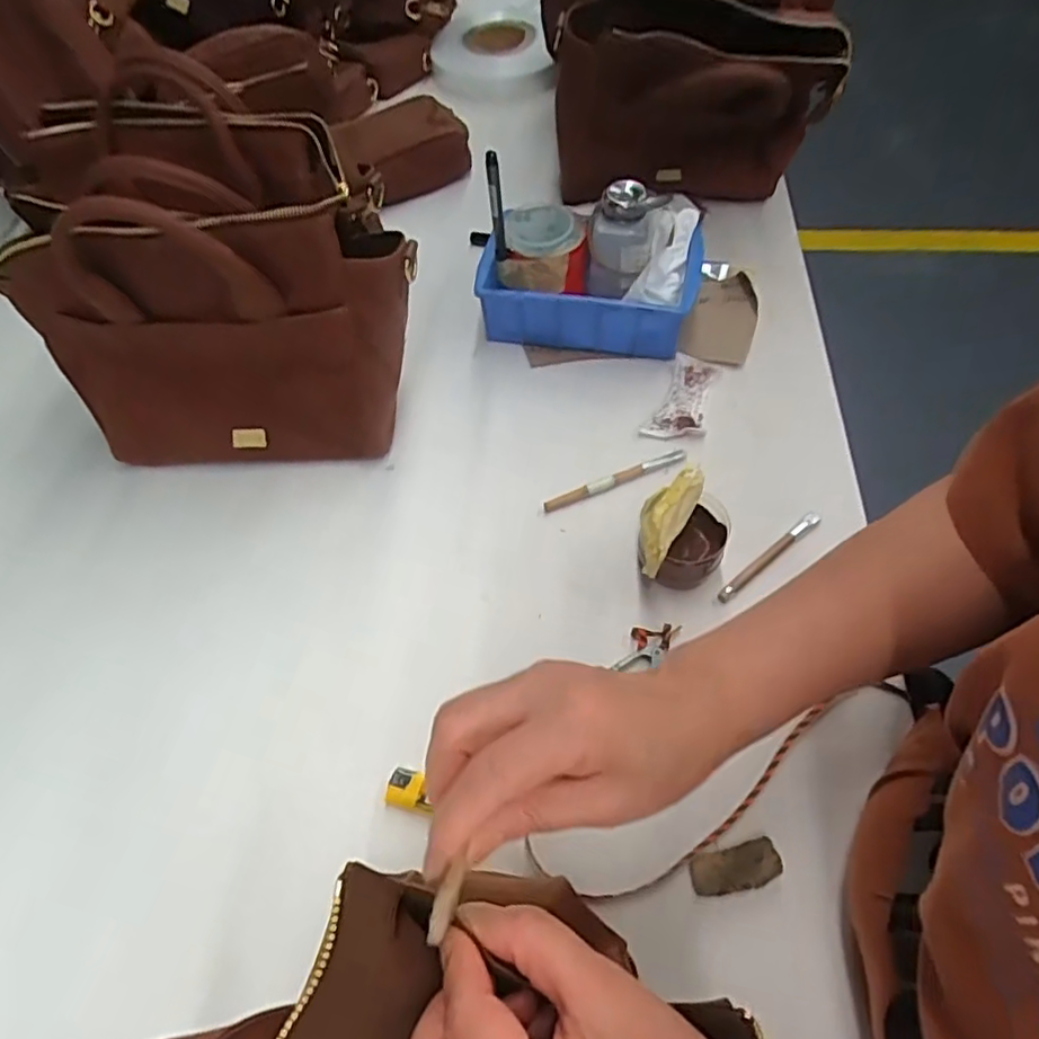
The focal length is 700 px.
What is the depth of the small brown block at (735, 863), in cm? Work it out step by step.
Edges: (691, 883), (781, 857)
True size parallel to the image plane ≈ 5.5 cm
Size in the image = √((781 - 691)² + (883 - 857)²) = 94 px
Distance from the camera = focal length · true size / size in the image = 700 · 5.5 / 94 = 41.0 cm
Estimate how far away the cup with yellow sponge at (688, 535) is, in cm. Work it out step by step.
Edges: (685, 466), (684, 590)
True size parallel to the image plane ≈ 9.0 cm
Size in the image = √((685 - 684)² + (590 - 466)²) = 124 px
Distance from the camera = focal length · true size / size in the image = 700 · 9.0 / 124 = 50.8 cm
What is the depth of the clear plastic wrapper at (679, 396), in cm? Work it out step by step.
Edges: (693, 358), (663, 439)
True size parallel to the image plane ≈ 7.8 cm
Size in the image = √((693 - 663)² + (439 - 358)²) = 86 px
Distance from the camera = focal length · true size / size in the image = 700 · 7.8 / 86 = 63.5 cm
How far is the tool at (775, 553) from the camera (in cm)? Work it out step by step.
Edges: (718, 600), (818, 515)
True size parallel to the image plane ≈ 9.8 cm
Size in the image = √((818 - 718)² + (600 - 515)²) = 131 px
Distance from the camera = focal length · true size / size in the image = 700 · 9.8 / 131 = 52.4 cm
